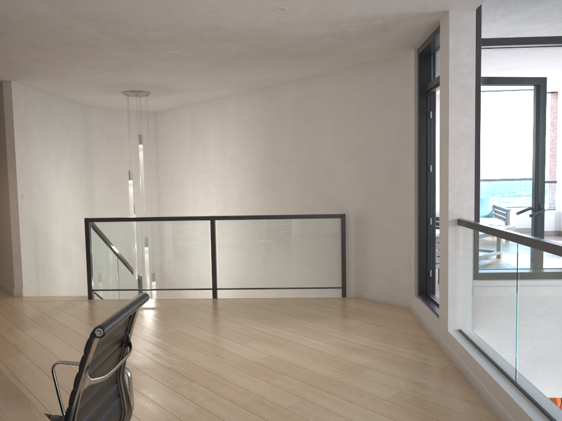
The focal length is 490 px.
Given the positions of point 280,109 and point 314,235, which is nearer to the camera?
point 314,235

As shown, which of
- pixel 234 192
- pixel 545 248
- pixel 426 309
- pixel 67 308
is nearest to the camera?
pixel 545 248

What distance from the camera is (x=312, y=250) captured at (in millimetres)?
5828

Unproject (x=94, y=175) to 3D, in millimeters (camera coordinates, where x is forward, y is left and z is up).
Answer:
(8339, 3202, 597)

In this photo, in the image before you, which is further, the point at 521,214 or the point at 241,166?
the point at 241,166

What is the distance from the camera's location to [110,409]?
190 cm

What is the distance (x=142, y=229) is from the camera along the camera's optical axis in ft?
19.3

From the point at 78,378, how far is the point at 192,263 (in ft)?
14.4

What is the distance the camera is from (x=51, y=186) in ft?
22.8

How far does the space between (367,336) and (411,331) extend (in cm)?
44

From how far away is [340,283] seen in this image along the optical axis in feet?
19.7

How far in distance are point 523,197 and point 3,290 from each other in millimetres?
6377

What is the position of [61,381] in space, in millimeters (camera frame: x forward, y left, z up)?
(3537, 1594, -1243)

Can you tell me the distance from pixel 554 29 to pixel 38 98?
612 centimetres

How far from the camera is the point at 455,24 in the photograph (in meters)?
3.72

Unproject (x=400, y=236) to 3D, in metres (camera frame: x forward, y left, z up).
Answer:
(5.31, -1.31, -0.28)

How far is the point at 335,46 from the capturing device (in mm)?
4686

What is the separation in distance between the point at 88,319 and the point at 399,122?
12.8 ft

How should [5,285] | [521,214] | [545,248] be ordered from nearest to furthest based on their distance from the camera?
[545,248] < [521,214] < [5,285]

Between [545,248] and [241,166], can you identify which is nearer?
[545,248]

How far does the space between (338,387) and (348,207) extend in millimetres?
2809

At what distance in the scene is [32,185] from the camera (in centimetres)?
644

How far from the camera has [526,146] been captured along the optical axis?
3930 mm
